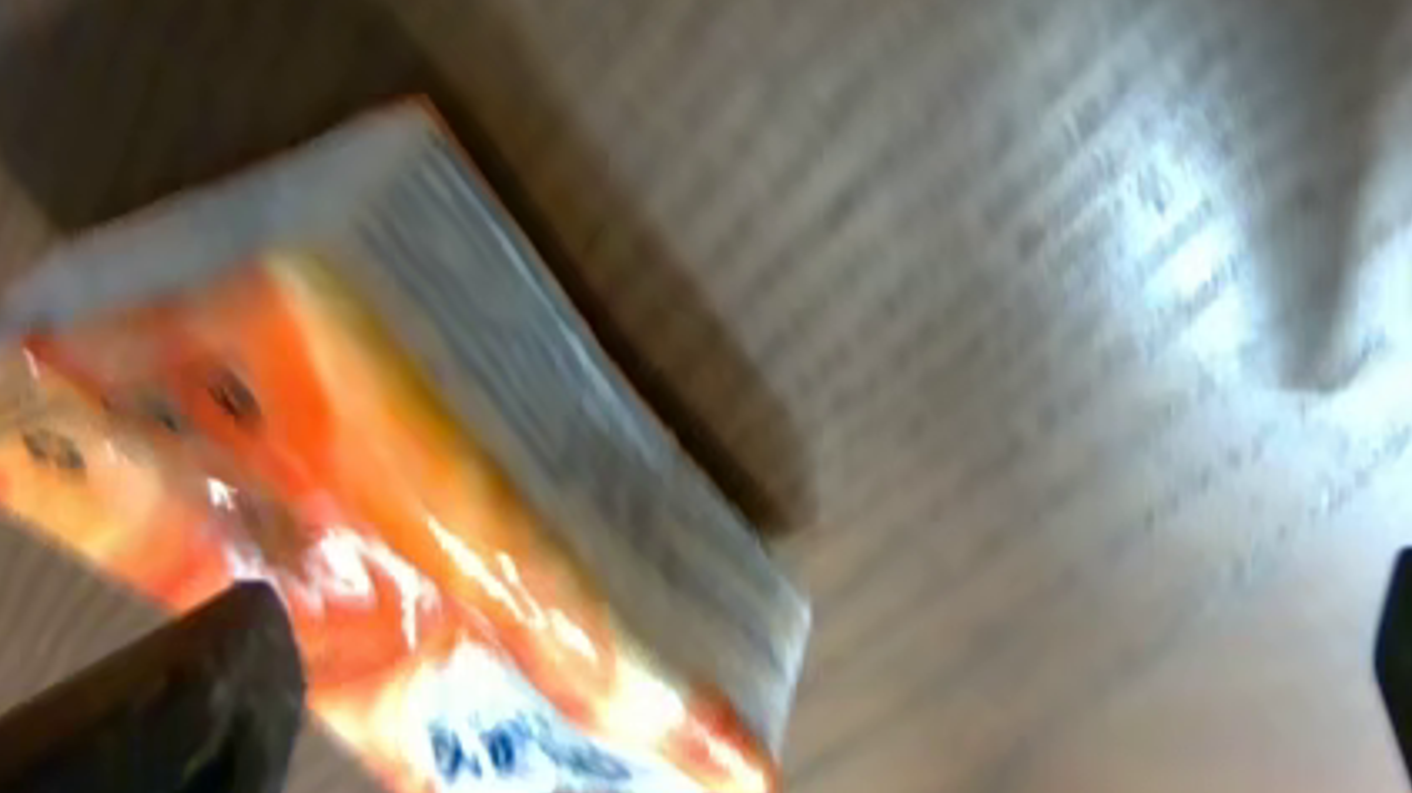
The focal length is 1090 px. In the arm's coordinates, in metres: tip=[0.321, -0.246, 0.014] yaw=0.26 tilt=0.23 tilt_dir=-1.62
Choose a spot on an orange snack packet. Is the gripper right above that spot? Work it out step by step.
Orange snack packet: at (292, 389)
Spot straight below the gripper: (829, 457)
Error right in the image ~ -0.037 m
Error up in the image ~ 0.031 m
Image right, in the arm's axes = (cos(yaw), sin(yaw)) = (cos(0.26), sin(0.26)) = (0.966, 0.257)
Image up, in the arm's axes = (-sin(yaw), cos(yaw)) = (-0.257, 0.966)
Move = error right * image right + error up * image up = -0.037 * (0.966, 0.257) + 0.031 * (-0.257, 0.966) = (-0.044, 0.020) m
New position = tip + move = (0.321, -0.246) + (-0.044, 0.020) = (0.277, -0.226) m
Length of the move = sqrt((-0.044)**2 + 0.020**2) = 0.048 m
Lined up (within 0.02 m)? 0.048 >= 0.02, so no
